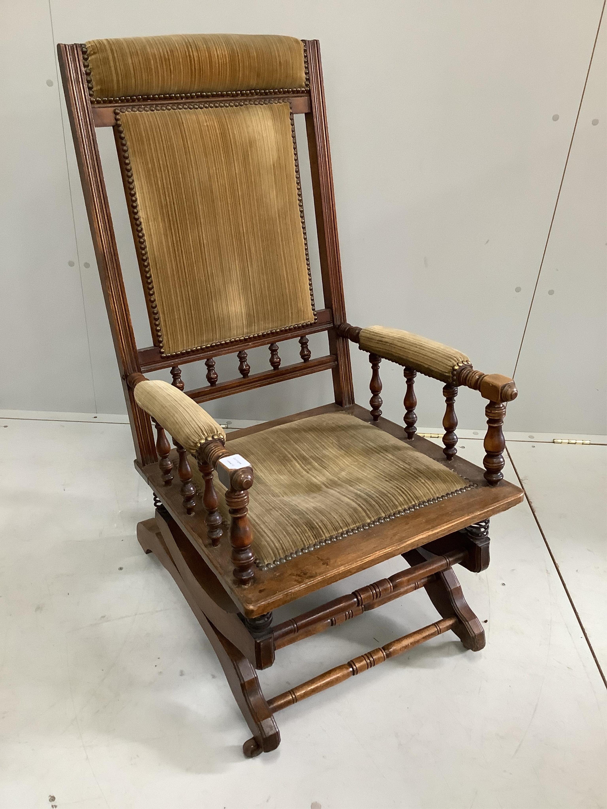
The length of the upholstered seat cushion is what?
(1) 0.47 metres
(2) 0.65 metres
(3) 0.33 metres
1

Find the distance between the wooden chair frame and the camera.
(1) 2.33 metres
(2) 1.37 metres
2

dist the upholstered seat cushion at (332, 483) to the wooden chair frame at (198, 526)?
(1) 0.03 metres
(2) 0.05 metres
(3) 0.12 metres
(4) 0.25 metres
4

